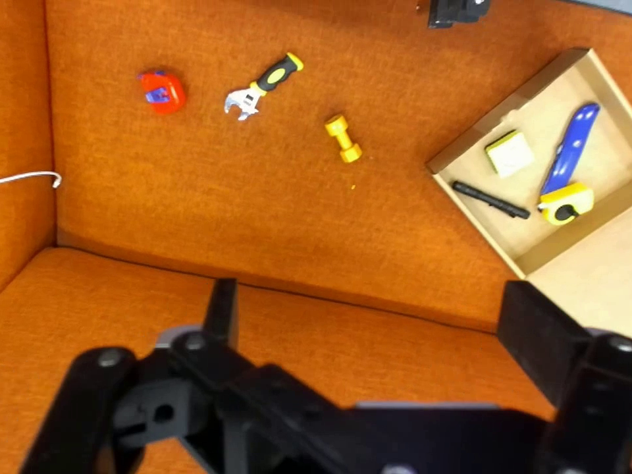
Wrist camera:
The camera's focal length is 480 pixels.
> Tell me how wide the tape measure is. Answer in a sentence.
I'd put it at 5.2 centimetres.
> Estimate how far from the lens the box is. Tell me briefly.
Depth: 72.6 centimetres.
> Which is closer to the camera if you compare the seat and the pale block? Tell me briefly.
the pale block
